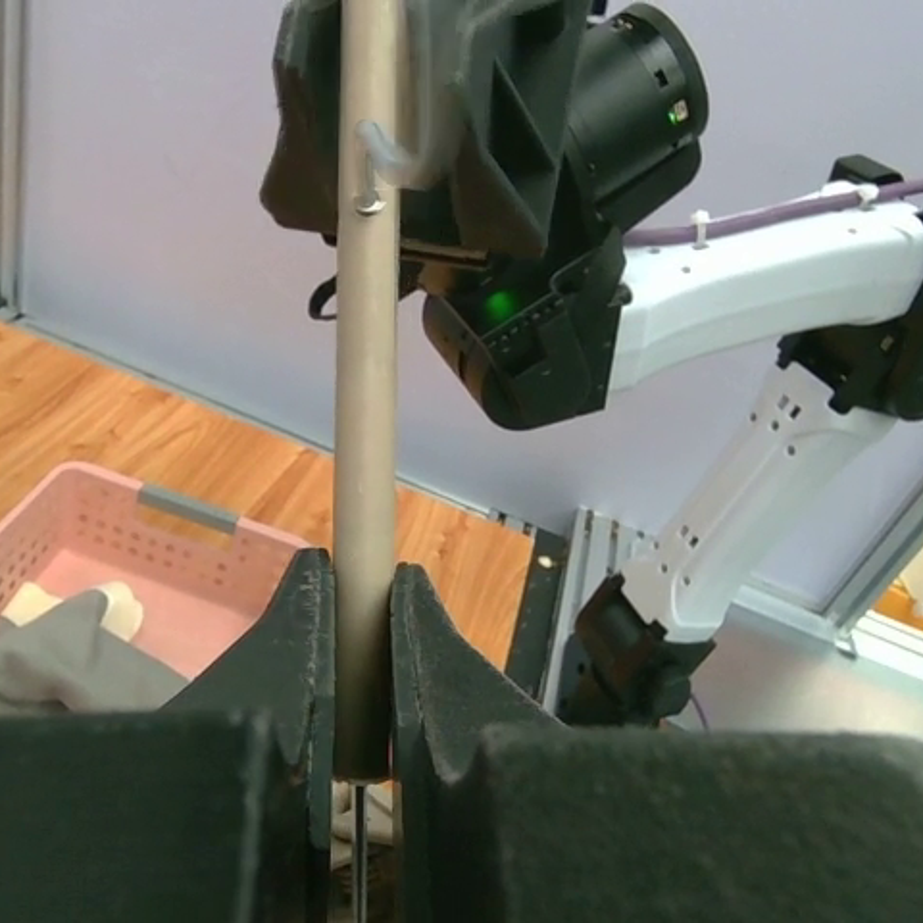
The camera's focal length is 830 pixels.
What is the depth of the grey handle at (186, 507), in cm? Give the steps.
True size ≈ 7.9 cm
Opposite edges: (139, 492), (235, 524)
Apparent size = sqrt((235 - 139)^2 + (524 - 492)^2) = 101 px
Depth = focal length * true size / apparent size = 830 * 7.9 / 101 = 64.9 cm
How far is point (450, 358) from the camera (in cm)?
36.7
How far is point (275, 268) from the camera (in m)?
0.901
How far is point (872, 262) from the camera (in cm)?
39.3
